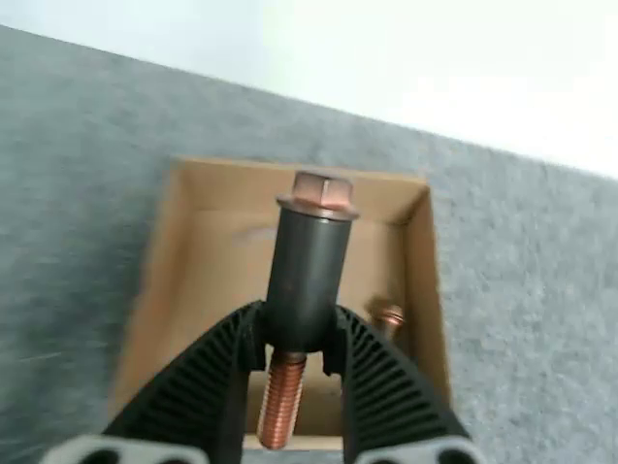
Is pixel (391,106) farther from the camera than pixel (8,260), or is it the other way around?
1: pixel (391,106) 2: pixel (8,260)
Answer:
1: pixel (391,106)
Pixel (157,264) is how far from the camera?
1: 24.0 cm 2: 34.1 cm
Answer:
1: 24.0 cm
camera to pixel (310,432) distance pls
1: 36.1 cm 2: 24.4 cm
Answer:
2: 24.4 cm
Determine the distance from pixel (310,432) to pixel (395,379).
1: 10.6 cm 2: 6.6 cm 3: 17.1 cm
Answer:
3: 17.1 cm
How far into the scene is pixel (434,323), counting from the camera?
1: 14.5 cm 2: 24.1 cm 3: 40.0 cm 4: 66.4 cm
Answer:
2: 24.1 cm
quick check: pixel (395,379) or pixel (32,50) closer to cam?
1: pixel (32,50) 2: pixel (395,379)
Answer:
2: pixel (395,379)
